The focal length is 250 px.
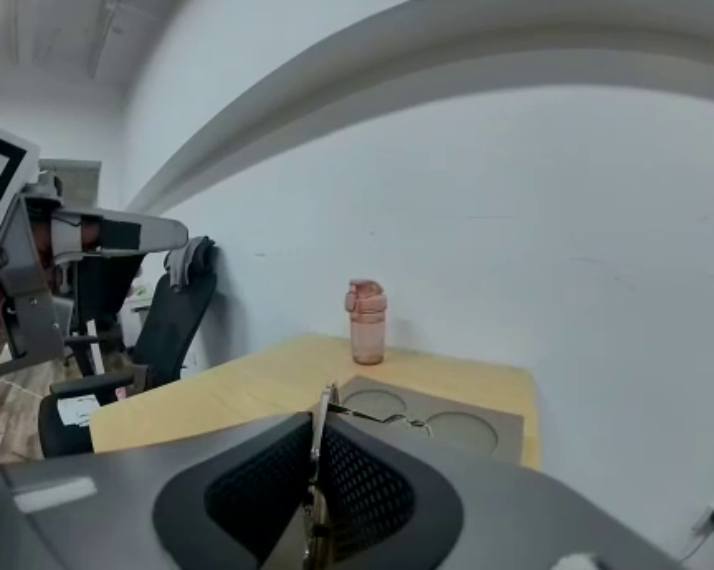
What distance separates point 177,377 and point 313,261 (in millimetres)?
705

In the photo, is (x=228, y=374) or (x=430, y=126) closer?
(x=228, y=374)

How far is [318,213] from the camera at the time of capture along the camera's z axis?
721mm

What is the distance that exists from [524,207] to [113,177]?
10.833 feet

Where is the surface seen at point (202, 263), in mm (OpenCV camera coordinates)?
(-650, -98, 934)

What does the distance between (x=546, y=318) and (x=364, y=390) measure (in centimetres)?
40.5

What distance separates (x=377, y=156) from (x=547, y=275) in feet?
1.552

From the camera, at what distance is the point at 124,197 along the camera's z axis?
158.2 cm

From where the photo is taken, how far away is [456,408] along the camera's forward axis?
0.282 meters

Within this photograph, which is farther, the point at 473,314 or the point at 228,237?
the point at 228,237

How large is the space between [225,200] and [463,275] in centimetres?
97.2

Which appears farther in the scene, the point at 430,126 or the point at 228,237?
the point at 228,237

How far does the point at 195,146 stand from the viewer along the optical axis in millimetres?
880

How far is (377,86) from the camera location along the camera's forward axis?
1.891 feet

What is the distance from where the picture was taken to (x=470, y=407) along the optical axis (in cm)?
28.2

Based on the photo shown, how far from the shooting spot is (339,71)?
58.0 cm

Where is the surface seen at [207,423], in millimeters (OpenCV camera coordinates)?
(-223, 211, 304)

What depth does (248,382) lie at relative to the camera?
17.50 inches

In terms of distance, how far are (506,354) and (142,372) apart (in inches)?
42.16

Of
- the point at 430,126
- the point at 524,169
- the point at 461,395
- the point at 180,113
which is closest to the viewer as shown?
the point at 461,395

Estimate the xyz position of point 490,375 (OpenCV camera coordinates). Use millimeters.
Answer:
(273, 179, 466)

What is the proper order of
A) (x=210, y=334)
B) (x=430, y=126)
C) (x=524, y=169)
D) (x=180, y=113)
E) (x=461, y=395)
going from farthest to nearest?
(x=210, y=334) > (x=180, y=113) > (x=430, y=126) > (x=524, y=169) > (x=461, y=395)

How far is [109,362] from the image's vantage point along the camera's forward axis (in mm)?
1868
